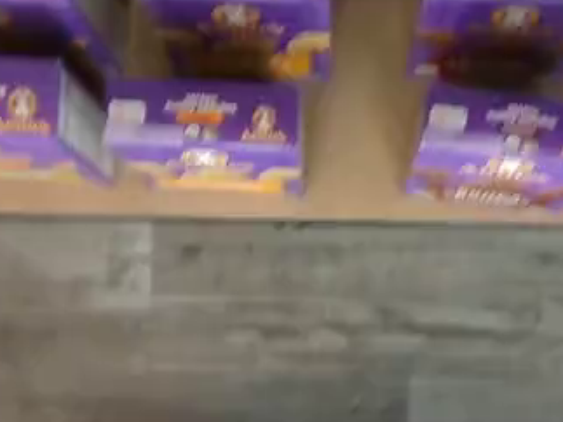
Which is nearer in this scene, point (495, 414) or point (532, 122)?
point (532, 122)

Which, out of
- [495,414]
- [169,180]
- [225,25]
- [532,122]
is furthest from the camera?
[495,414]

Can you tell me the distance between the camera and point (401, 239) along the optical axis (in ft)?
3.251

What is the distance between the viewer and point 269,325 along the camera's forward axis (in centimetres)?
98.6

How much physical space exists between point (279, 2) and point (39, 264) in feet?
1.282

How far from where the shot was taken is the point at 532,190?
2.730 feet

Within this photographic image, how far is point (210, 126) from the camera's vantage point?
2.437 ft

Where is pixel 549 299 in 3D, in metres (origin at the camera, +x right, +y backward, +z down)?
(0.252, -0.975, 0.082)

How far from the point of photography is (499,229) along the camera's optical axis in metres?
0.987

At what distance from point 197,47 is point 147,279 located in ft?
0.819

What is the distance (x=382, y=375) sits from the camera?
0.973 m

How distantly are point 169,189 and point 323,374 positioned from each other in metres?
0.225

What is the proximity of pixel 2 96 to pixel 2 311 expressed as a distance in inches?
12.24

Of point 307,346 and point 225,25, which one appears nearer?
point 225,25

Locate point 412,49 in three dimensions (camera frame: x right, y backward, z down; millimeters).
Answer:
(104, -849, -127)

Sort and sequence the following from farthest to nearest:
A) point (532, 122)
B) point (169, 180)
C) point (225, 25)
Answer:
point (169, 180) → point (225, 25) → point (532, 122)

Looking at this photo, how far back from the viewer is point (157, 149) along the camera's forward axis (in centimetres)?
75.7

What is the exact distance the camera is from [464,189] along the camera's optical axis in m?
0.864

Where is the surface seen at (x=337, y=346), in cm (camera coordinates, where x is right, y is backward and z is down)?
(5.2, -98.0, 12.7)

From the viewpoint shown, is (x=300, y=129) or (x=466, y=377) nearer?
(x=300, y=129)

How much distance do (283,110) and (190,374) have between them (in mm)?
339

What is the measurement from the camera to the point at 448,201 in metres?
0.919

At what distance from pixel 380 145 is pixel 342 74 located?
0.234ft
